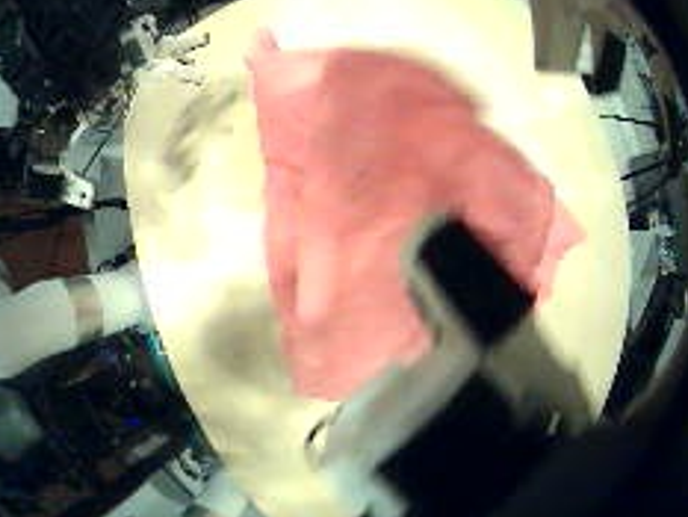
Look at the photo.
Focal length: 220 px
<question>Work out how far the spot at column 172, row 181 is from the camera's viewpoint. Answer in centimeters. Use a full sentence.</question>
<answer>From where the picture was taken, the spot at column 172, row 181 is about 22.9 centimeters away.</answer>
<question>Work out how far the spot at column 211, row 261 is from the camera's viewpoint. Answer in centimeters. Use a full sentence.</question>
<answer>From where the picture was taken, the spot at column 211, row 261 is about 23.7 centimeters away.</answer>
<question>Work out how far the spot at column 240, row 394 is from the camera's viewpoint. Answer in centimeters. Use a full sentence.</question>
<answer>From where the picture was taken, the spot at column 240, row 394 is about 25.7 centimeters away.</answer>
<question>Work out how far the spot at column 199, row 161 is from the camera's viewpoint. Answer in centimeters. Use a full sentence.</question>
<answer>From where the picture was taken, the spot at column 199, row 161 is about 22.3 centimeters away.</answer>
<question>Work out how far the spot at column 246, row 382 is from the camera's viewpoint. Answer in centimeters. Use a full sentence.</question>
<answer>From where the picture was taken, the spot at column 246, row 382 is about 25.3 centimeters away.</answer>
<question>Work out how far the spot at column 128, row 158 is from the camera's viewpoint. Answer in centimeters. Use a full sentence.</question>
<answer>From where the picture was taken, the spot at column 128, row 158 is about 23.0 centimeters away.</answer>
